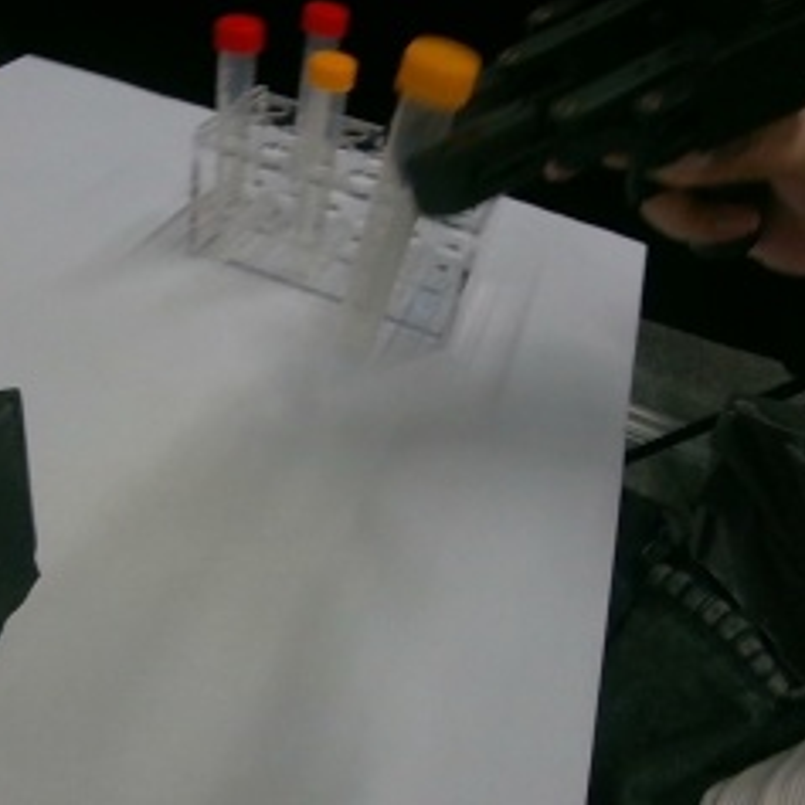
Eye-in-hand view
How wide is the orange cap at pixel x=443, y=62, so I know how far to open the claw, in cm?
It's about 2.1 centimetres across.
